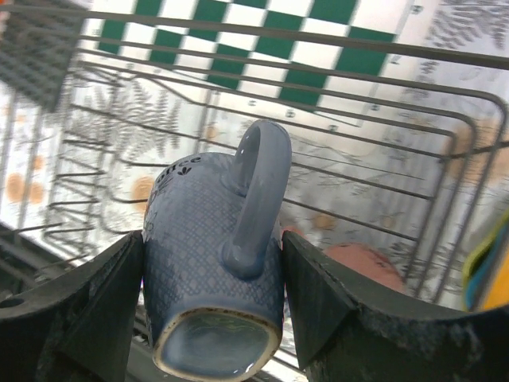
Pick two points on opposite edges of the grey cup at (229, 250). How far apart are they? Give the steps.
Physical size ≈ 5.4 cm
Edge pixels: (145, 246), (280, 253)
Apparent size = √((280 − 145)² + (253 − 246)²) = 135 px
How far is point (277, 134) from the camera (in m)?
0.121
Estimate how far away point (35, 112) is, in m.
0.436
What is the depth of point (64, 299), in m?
0.074
